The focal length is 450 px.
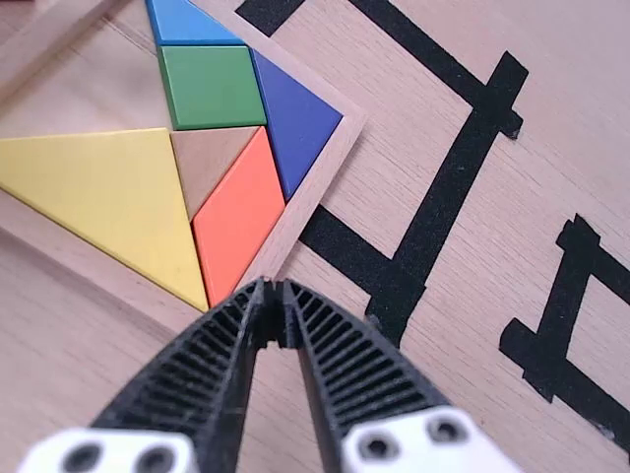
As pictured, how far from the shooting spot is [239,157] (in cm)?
17.2

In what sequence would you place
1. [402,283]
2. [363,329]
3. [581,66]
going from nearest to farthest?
[363,329], [402,283], [581,66]

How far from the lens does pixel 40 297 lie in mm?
142

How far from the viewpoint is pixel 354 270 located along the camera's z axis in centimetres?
18.4

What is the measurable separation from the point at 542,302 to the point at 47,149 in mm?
218

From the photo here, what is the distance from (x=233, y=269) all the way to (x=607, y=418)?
189 millimetres

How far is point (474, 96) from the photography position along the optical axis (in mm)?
239

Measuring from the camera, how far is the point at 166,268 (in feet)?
0.494

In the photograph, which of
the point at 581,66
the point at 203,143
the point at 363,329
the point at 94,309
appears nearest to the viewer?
the point at 363,329

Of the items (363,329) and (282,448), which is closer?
(363,329)

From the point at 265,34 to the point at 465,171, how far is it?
115mm

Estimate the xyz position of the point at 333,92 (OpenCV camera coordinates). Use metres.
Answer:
(0.011, -0.062, 0.199)

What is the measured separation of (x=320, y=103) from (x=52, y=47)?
4.08 inches

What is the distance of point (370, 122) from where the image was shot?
209 millimetres

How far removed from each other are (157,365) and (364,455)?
46 millimetres

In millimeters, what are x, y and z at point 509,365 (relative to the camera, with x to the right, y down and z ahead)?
(88, 59, 198)

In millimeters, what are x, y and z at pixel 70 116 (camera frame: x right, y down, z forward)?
(-85, -41, 160)

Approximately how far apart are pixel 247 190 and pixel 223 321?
0.069 metres

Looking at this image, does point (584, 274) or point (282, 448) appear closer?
point (282, 448)

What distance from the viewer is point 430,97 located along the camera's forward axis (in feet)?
0.746

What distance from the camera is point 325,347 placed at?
10.1 centimetres

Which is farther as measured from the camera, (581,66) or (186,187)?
(581,66)

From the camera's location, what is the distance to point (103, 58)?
0.170 metres
